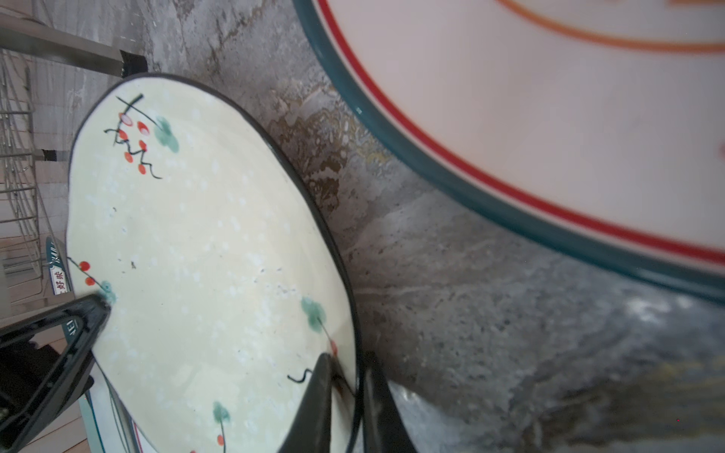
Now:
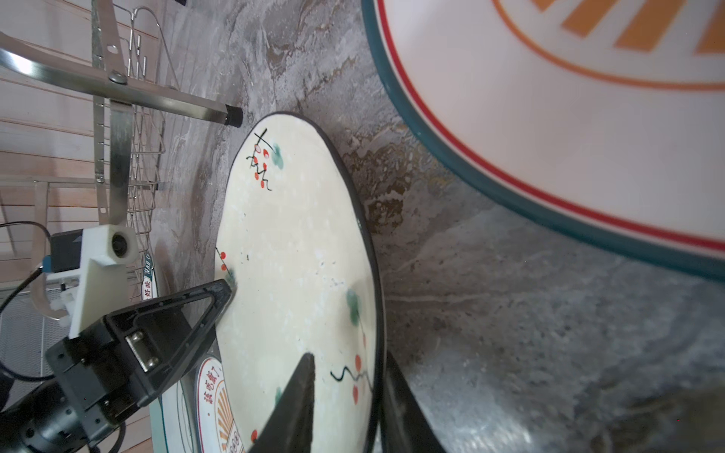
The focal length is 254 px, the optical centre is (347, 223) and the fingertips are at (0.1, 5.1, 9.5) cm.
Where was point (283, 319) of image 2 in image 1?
[209, 333]
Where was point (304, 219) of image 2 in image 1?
[225, 217]
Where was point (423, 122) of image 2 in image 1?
[365, 96]
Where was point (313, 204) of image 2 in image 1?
[237, 199]
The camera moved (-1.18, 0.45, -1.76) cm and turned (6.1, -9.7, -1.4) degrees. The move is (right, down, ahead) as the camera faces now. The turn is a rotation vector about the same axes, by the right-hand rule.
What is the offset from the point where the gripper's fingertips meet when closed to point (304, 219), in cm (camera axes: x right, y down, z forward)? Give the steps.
Same point in image 1: (225, 217)
Lens distortion: small
Corrected for the turn = (225, 217) rotated by (-6.1, 9.7, 1.4) degrees = (274, 241)
Parallax in x = 274 - 304 = -30 px
Pixels from centre = 274 - 347 = -73 px
Depth = (focal length · move right - pixels from centre · move ahead) / parallax = (254 · (-1.18) - (-73) · (-1.76)) / (-30) = (-299.72 - 128.48) / (-30) = -428.2 / (-30) = 14.3 cm
Right of the camera = (x - centre x) · depth / focal length = (304 - 347) · 14.3 / 254 = -2.4 cm
Down from the camera = (y - centre y) · depth / focal length = (219 - 223) · 14.3 / 254 = -0.2 cm
From the fingertips = (right, down, depth) - fingertips = (-2.4, -0.2, 14.3) - (0.1, 5.1, 9.5) = (-2.5, -5.3, 4.8) cm
Is that point where the fingertips would close? no
